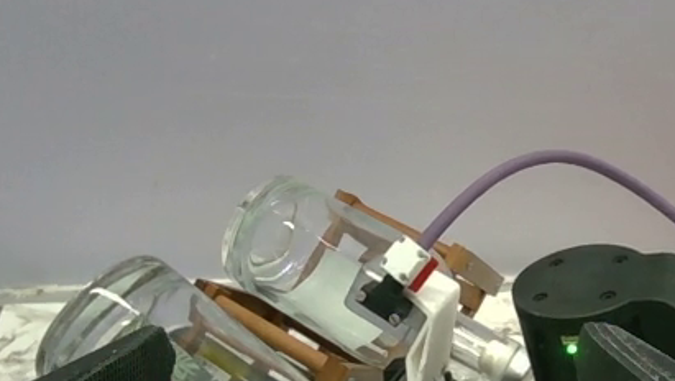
The distance from the camera to the spot at pixel <20, 174> exceeds that to the spot at pixel <199, 342> by 38cm.
The spot at pixel <160, 112> appears at a camera distance of 74cm.
Looking at the spot at pixel <151, 71> and the spot at pixel <396, 263>, the camera sits closer to the spot at pixel <396, 263>.
